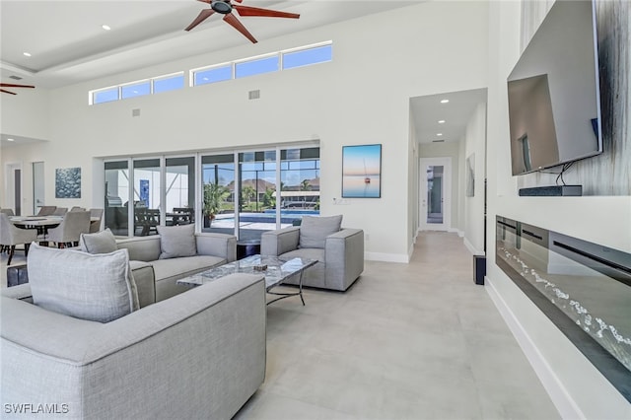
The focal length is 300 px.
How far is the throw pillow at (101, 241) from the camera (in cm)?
255.5
